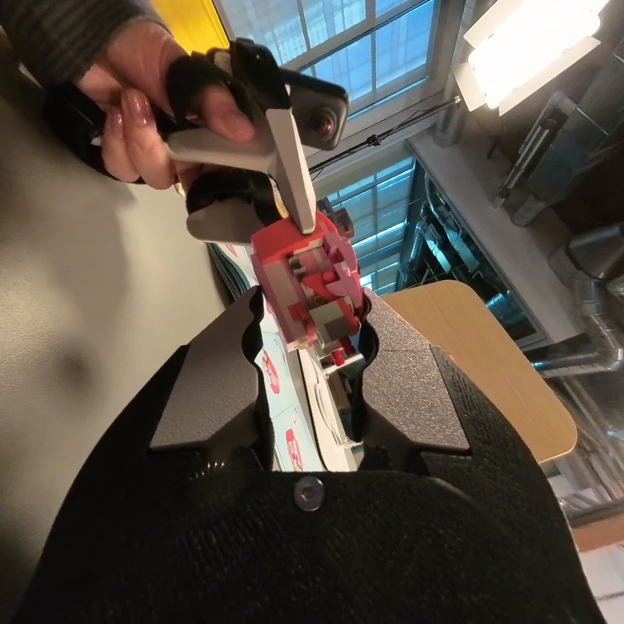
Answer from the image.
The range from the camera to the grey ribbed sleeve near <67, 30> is 12.9 centimeters.
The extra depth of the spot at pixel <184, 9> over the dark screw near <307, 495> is 16.5 centimeters.
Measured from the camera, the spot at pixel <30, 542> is 7.8 centimeters away.
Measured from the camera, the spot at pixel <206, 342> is 9.4 centimeters away.
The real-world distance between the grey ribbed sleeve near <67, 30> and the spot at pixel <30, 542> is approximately 21.7 centimeters.
